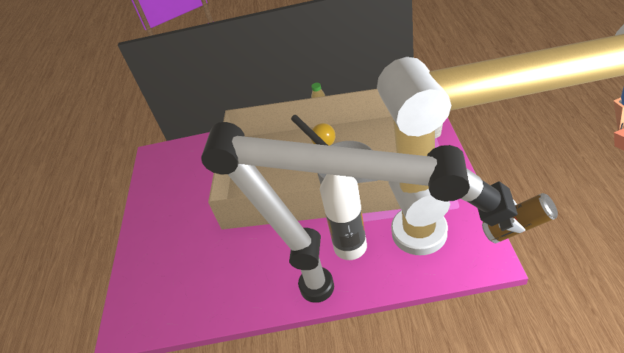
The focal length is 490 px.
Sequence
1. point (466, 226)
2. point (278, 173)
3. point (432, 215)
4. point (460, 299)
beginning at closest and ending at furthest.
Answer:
point (432, 215)
point (466, 226)
point (278, 173)
point (460, 299)

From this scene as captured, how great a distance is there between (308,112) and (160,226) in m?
0.59

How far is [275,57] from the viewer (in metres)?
1.88

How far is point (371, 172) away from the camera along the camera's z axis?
0.83 metres

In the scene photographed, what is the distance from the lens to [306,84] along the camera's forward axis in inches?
78.24

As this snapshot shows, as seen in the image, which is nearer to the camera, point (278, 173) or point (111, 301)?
point (111, 301)

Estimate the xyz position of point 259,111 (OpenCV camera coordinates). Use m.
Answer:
(-0.172, -0.213, 1.599)

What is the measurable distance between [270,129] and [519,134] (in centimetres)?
158.9

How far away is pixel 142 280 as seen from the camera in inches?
52.32

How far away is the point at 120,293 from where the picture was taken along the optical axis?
131.1cm

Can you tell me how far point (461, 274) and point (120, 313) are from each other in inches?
34.26

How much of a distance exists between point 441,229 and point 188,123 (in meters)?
1.23

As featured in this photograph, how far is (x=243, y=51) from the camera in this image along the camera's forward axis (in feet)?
6.07

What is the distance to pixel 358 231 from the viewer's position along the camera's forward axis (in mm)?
1193

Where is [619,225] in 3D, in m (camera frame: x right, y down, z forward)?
(1.348, 0.214, 2.140)

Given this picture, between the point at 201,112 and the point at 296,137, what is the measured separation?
583 millimetres

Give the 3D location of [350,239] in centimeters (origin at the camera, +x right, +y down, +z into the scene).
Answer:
(9.5, 15.4, 119.8)

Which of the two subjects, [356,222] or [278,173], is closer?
[356,222]

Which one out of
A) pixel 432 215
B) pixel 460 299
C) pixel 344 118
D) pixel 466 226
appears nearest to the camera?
pixel 432 215

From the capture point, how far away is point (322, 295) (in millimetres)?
1169

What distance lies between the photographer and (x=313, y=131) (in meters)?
1.52

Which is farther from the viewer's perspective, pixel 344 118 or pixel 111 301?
pixel 344 118

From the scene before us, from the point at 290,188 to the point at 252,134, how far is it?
11.95 inches
